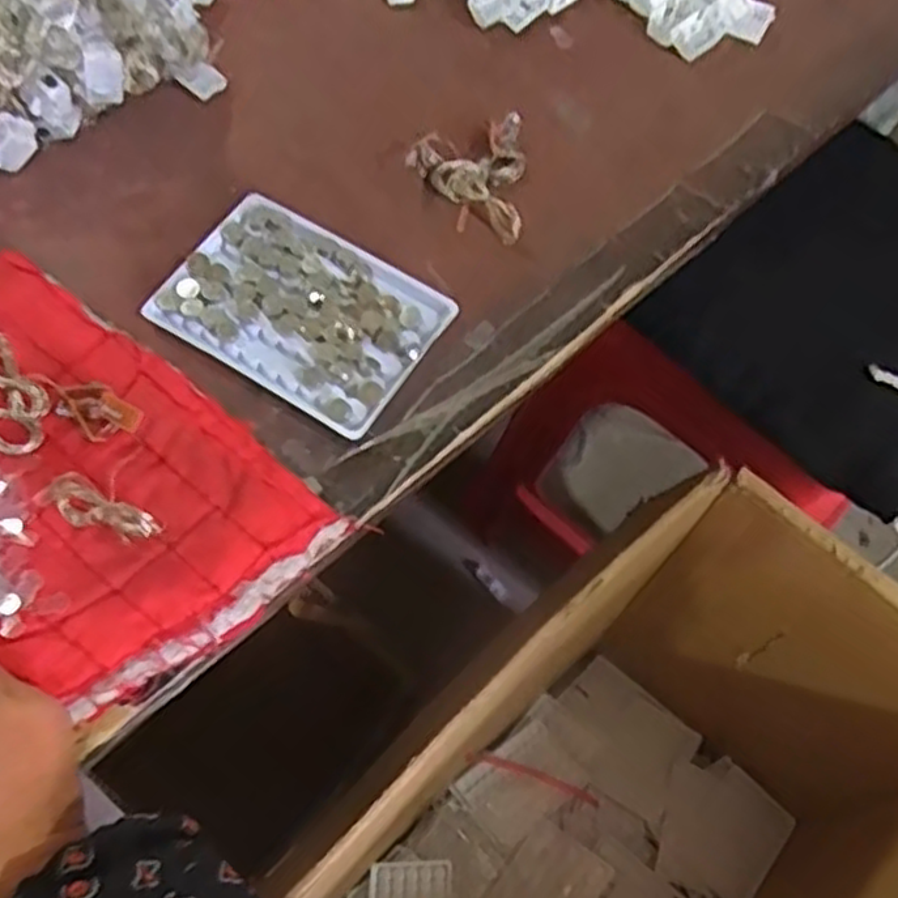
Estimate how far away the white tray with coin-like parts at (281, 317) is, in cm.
43.1
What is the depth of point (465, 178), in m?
0.458
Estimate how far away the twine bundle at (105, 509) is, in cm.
37.6
